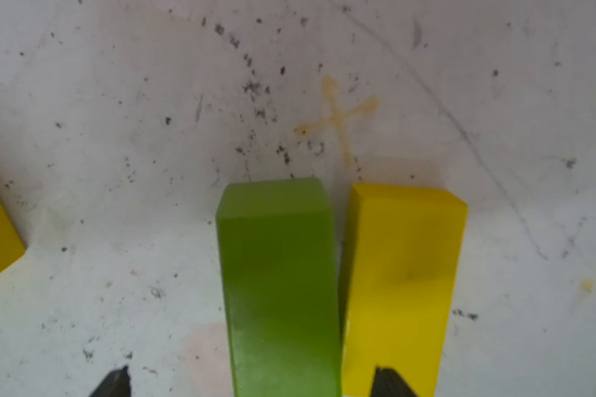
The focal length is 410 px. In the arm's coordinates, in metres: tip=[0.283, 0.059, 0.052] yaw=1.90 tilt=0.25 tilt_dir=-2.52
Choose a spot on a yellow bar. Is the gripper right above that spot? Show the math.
Yellow bar: pixel (398, 278)
Spot straight below the gripper: (250, 353)
Offset right in the image ≈ 0.042 m
Offset up in the image ≈ 0.013 m
Image right, in the arm's axes = (cos(yaw), sin(yaw)) = (cos(1.90), sin(1.90)) = (-0.323, 0.946)
Image up, in the arm's axes = (-sin(yaw), cos(yaw)) = (-0.946, -0.323)
Move = offset right · image right + offset up · image up = 0.042 · (-0.323, 0.946) + 0.013 · (-0.946, -0.323) = (-0.026, 0.036) m
New position = tip + move = (0.283, 0.059) + (-0.026, 0.036) = (0.257, 0.095) m
Length of the move = √((-0.026)² + 0.036²) = 0.044 m
Lined up (within 0.02 m)? 0.044 ≥ 0.02, so no
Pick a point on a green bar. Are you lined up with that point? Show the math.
Green bar: pixel (275, 304)
Spot straight below the gripper: (250, 353)
Offset right in the image ≈ 0.007 m
Offset up in the image ≈ 0.014 m
Image right, in the arm's axes = (cos(yaw), sin(yaw)) = (cos(1.90), sin(1.90)) = (-0.323, 0.946)
Image up, in the arm's axes = (-sin(yaw), cos(yaw)) = (-0.946, -0.323)
Move = offset right · image right + offset up · image up = 0.007 · (-0.323, 0.946) + 0.014 · (-0.946, -0.323) = (-0.016, 0.002) m
New position = tip + move = (0.283, 0.059) + (-0.016, 0.002) = (0.267, 0.061) m
Length of the move = √((-0.016)² + 0.002²) = 0.016 m
Lined up (within 0.02 m)? 0.016 < 0.02, so yes
